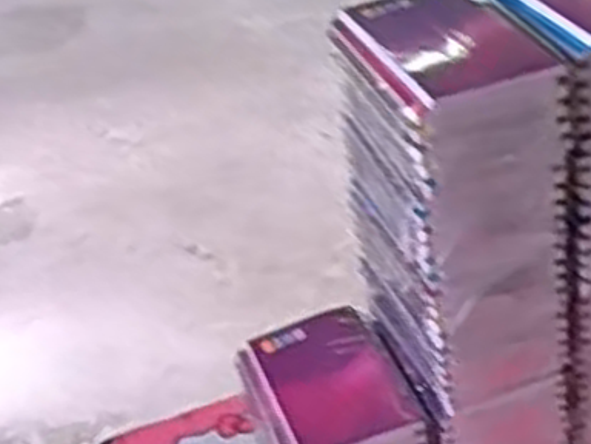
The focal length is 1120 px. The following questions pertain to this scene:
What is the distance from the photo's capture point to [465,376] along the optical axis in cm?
69.7

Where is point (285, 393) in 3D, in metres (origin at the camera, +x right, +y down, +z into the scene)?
(-0.006, 0.116, 0.759)

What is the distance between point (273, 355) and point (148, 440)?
0.169 m

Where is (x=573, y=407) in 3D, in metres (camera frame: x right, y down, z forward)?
(0.195, 0.131, 0.766)

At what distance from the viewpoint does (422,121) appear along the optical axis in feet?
1.893

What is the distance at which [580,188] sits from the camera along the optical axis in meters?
0.654

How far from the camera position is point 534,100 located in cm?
58.5

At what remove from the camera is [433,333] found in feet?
2.187

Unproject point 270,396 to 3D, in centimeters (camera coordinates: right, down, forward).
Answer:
(-1.7, 12.0, 77.1)

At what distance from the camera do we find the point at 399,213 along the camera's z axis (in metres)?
0.629

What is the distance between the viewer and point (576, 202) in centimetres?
65.5

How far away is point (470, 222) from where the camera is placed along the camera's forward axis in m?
0.624

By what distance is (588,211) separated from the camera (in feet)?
2.179
